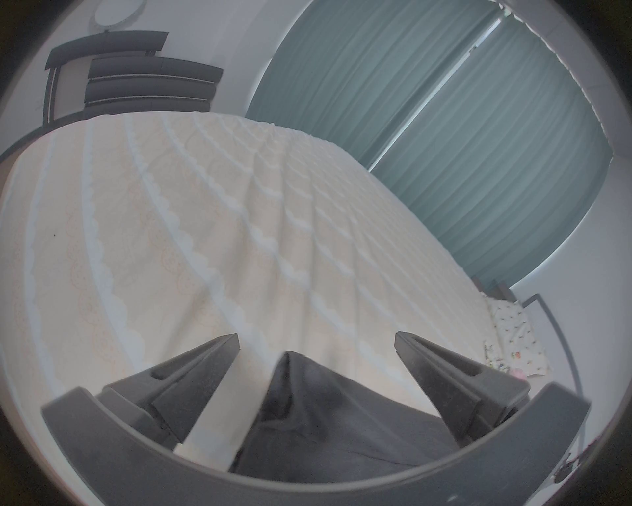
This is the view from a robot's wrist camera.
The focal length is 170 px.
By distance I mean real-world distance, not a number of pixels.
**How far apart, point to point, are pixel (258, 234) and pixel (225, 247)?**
around 0.044m

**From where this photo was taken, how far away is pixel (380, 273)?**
around 0.291m

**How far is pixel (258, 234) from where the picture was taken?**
around 0.190m

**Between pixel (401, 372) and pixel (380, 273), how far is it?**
around 0.163m

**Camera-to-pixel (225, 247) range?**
around 0.156m

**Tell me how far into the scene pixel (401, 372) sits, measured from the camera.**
around 0.176m

